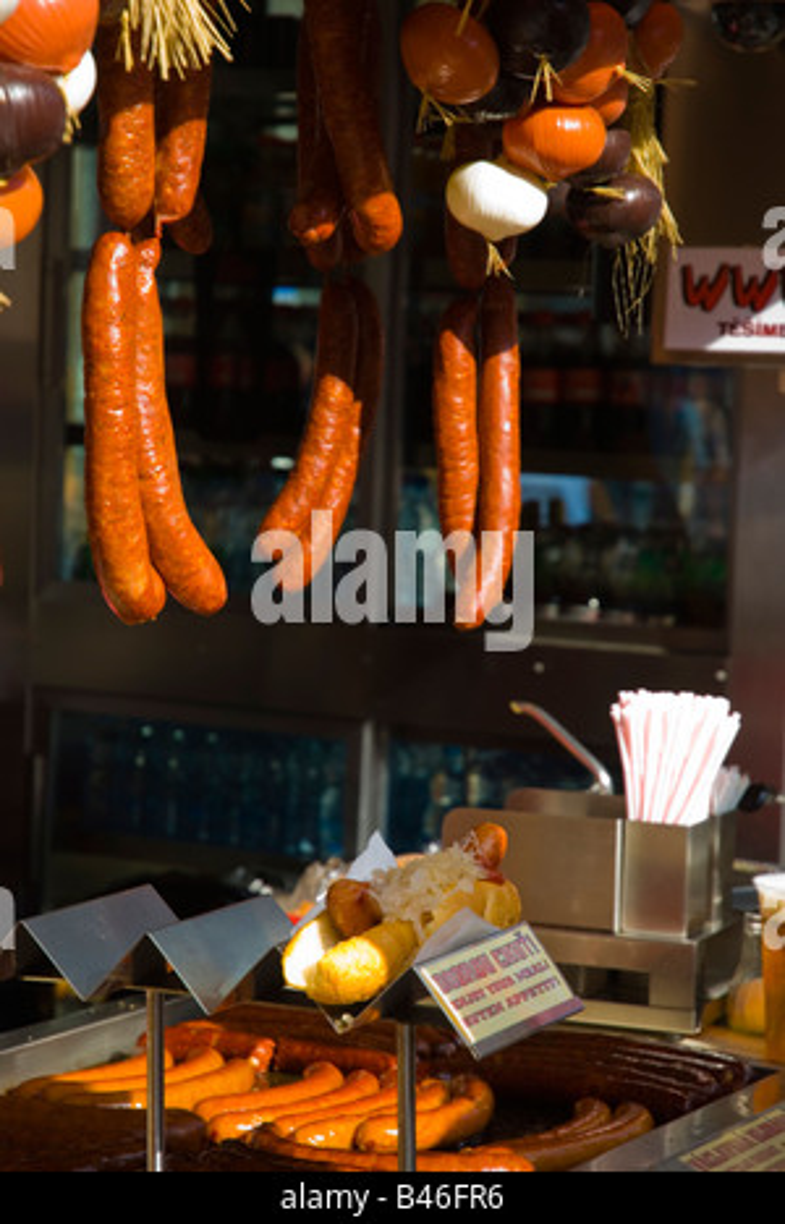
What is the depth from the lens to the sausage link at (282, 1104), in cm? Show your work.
Edge pixels: (209, 1133), (339, 1069)
Physical span across the view ≈ 19.3 cm
Span in the image = √((339 - 209)² + (1133 - 1069)²) = 145 px
Focal length ≈ 1860 px
Distance = focal length · physical span / span in the image = 1860 · 19.3 / 145 = 247.6 cm
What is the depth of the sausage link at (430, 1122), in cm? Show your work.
Edge pixels: (358, 1149), (490, 1088)
Physical span across the view ≈ 19.0 cm
Span in the image = √((490 - 358)² + (1149 - 1088)²) = 145 px
Distance = focal length · physical span / span in the image = 1860 · 19.0 / 145 = 243.7 cm
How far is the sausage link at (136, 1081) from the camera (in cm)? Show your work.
Edge pixels: (54, 1092), (217, 1052)
Physical span across the view ≈ 22.7 cm
Span in the image = √((217 - 54)² + (1092 - 1052)²) = 168 px
Distance = focal length · physical span / span in the image = 1860 · 22.7 / 168 = 251.3 cm
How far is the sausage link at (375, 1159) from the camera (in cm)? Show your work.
Edge pixels: (258, 1148), (533, 1166)
Physical span across the view ≈ 33.0 cm
Span in the image = √((533 - 258)² + (1166 - 1148)²) = 276 px
Distance = focal length · physical span / span in the image = 1860 · 33.0 / 276 = 222.4 cm
